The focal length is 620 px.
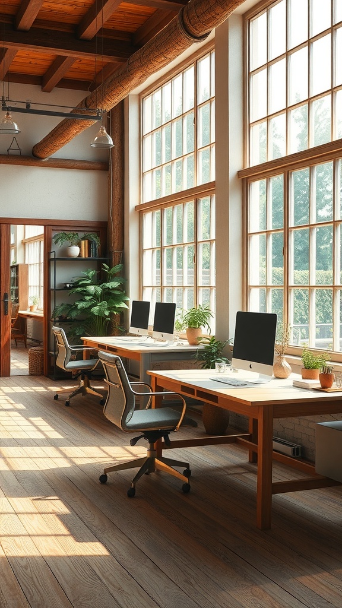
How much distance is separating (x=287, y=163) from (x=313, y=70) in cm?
76

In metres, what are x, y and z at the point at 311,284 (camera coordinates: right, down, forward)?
(1.15, -0.16, 5.03)

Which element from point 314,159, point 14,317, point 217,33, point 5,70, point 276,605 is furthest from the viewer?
point 14,317

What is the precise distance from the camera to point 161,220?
26.9 feet

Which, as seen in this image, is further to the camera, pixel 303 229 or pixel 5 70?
pixel 5 70

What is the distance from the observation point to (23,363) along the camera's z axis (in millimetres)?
10375

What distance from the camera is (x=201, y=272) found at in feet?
23.2

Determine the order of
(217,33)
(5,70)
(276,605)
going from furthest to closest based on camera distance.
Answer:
(5,70)
(217,33)
(276,605)

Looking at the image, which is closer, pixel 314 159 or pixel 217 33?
pixel 314 159

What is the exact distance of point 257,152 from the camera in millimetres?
5879

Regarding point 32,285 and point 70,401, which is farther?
point 32,285

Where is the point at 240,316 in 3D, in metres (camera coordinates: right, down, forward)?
(0.51, 0.09, 4.54)

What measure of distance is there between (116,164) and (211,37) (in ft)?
9.62

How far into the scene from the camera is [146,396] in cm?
625

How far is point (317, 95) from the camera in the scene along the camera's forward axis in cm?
494

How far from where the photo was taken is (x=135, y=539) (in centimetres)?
336

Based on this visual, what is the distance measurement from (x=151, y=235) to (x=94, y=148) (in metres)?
1.88

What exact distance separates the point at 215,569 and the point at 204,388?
1.22 m

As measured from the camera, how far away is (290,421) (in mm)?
5055

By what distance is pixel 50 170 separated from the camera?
30.5 feet

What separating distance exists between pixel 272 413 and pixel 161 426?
896 millimetres

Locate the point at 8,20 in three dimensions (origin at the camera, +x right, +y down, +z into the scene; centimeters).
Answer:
(-184, -321, 698)

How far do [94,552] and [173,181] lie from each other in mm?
5499
